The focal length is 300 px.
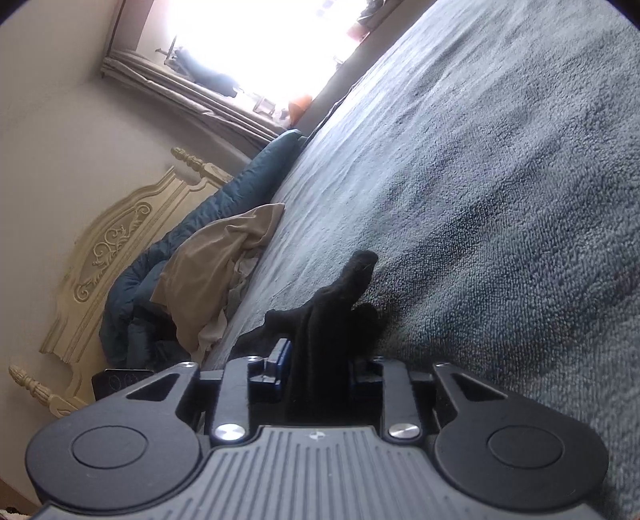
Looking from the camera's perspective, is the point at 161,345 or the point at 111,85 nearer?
the point at 161,345

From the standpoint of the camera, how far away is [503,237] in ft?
0.326

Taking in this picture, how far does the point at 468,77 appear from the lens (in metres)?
0.204

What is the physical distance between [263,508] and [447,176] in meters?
0.178

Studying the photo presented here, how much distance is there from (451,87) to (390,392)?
28.3 centimetres

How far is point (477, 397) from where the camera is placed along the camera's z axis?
0.070 metres

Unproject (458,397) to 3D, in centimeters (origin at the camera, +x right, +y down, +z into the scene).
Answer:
(3.6, 3.2, 6.7)

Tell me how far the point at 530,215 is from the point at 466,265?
0.034 metres

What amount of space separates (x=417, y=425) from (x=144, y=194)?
1940 mm

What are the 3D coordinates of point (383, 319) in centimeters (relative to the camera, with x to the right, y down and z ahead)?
(3.1, 2.1, 13.8)

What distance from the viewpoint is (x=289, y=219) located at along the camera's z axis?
588 millimetres

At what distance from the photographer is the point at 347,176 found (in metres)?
0.382

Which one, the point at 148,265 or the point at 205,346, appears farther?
the point at 148,265

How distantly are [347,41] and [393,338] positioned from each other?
2.580 metres

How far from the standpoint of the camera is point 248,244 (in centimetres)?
71.1

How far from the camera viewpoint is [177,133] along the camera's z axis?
201.8 centimetres

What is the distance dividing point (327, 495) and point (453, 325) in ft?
0.263

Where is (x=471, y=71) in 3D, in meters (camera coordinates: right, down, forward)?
(0.143, -0.191, 0.204)

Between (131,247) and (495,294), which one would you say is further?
(131,247)

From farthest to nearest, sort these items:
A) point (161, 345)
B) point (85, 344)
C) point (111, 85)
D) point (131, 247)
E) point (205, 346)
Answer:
point (111, 85) > point (131, 247) > point (85, 344) > point (161, 345) > point (205, 346)

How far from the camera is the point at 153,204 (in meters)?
1.595

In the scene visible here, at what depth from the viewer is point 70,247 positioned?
125.2 cm

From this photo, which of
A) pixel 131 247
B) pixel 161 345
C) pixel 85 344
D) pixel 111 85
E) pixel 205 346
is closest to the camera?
pixel 205 346
